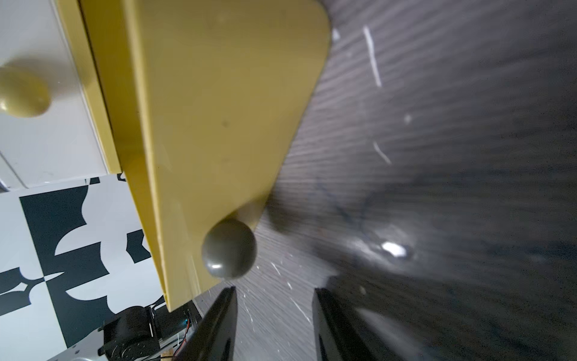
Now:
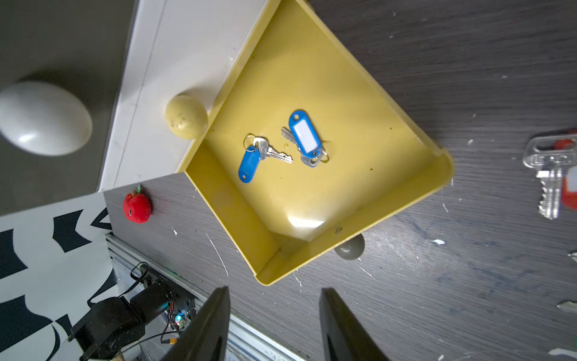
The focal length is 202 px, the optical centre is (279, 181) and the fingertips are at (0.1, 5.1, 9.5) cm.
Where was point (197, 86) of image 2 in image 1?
[23, 55]
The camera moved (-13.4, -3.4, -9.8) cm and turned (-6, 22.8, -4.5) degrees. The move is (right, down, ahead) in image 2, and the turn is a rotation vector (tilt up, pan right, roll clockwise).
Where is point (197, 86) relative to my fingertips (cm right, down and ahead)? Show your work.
Same point in image 1: (23, 55)
Lens distortion: small
Corrected for the turn = (23, 55) rotated by (6, -22.8, 4.5) degrees = (-537, -262)
Shift in x = -537 − 197 = -734 px
Pixels from centre = -537 − 279 = -816 px
Depth = (focal length × move right − pixels from centre × move ahead) / shift = (202 × (-13.4) − (-816) × (-9.8)) / (-734) = (-2706.8 − 7996.8) / (-734) = -10703.6 / (-734) = 14.6 cm
Right of the camera ≈ -5.9 cm
Down from the camera ≈ -6.4 cm
From the fingertips = (right, down, depth) − fingertips = (-5.9, -6.4, 14.6) − (0.1, 5.1, 9.5) = (-6.0, -11.5, 5.1) cm
If I closed now, would that point be between the fingertips? no
